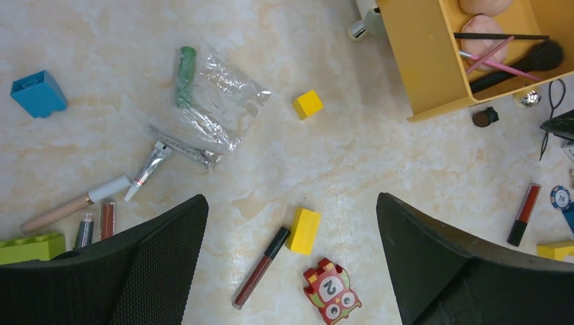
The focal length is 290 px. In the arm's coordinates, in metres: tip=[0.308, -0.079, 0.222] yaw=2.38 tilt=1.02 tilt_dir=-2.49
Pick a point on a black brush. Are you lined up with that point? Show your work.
Black brush: at (545, 57)
Where the gripper would land if it went straight down: (250, 201)
Error right in the image ≈ 0.314 m
Error up in the image ≈ 0.158 m
Image right, in the arm's axes = (cos(yaw), sin(yaw)) = (cos(2.38), sin(2.38)) = (-0.724, 0.690)
Image up, in the arm's axes = (-sin(yaw), cos(yaw)) = (-0.690, -0.724)
Move = error right * image right + error up * image up = 0.314 * (-0.724, 0.690) + 0.158 * (-0.690, -0.724) = (-0.336, 0.102) m
Goal = tip + move = (0.308, -0.079) + (-0.336, 0.102) = (-0.028, 0.023) m
Distance to move = sqrt((-0.336)^2 + 0.102^2) = 0.351 m
Lined up (within 0.02 m)? 0.351 >= 0.02, so no
